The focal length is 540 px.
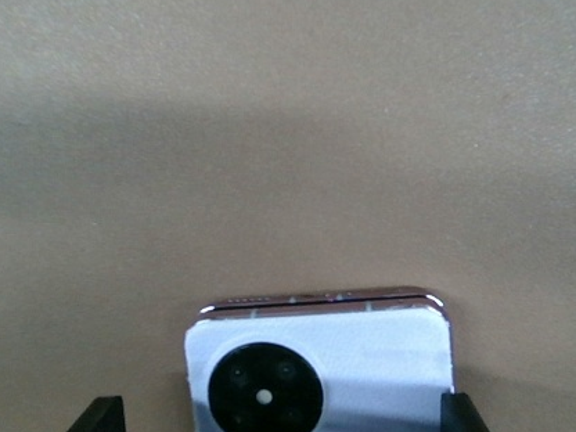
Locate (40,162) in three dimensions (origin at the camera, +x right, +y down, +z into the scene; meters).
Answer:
(-0.072, -0.016, 0.161)

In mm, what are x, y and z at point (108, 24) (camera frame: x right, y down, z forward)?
(-50, -54, 151)

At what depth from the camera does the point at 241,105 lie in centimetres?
15.0

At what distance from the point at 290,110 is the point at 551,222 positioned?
0.259 ft

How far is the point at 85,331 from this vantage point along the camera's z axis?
0.168 metres

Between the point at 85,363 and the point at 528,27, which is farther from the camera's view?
the point at 85,363

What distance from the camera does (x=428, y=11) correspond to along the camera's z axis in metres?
0.139

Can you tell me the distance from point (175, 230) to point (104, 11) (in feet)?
0.211

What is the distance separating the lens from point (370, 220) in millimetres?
151

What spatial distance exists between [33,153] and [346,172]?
92 millimetres

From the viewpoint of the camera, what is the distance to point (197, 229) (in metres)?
0.158

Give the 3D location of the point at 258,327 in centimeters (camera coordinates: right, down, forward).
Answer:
(-0.8, 3.0, 14.4)

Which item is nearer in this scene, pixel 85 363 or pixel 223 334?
pixel 223 334

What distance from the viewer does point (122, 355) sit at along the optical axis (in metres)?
0.168

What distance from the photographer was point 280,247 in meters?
0.156

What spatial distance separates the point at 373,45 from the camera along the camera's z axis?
143mm

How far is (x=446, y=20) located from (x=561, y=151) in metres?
0.047

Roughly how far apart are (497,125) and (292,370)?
0.086 metres

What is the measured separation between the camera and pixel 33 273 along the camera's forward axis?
0.549 feet

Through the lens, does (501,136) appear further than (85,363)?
No

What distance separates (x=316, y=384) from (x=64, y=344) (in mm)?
82
